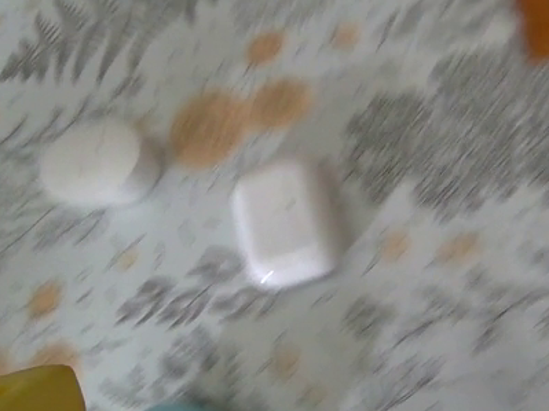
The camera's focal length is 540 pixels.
### With the camera turning rightward, would whatever is at the centre of the current view leave the shot later or earlier than the round white case located at column 99, row 162?
later

### To tow the round white case located at column 99, row 162 toward the nearer side edge of the picture, do you pull it left?
yes

